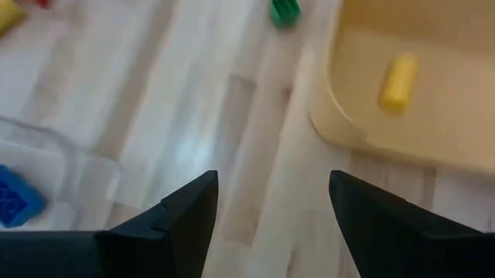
Does nudging the green block seen at [282, 18] toward the left edge of the picture mean closing in on the blue block seen at [23, 203] sideways?
yes
If the blue block seen at [23, 203] were pushed farther away from the gripper in the camera view, which side of the gripper would it end up on, right or left?
left
Dragging the yellow cylinder seen at [404, 66] to the right in the image: toward the centre or away from the centre?
away from the centre
From the camera's view, which side of the gripper, right or left, is the same side the yellow cylinder seen at [404, 66] is on?
right
If you covered the half of the photo that does show the part of the yellow tray seen at [438, 29], which half would stay visible, right or left?
left
If y increases upward from the bottom of the image, is the y of the blue block seen at [23, 203] minus the y of the yellow cylinder seen at [404, 66] negative or positive?
negative
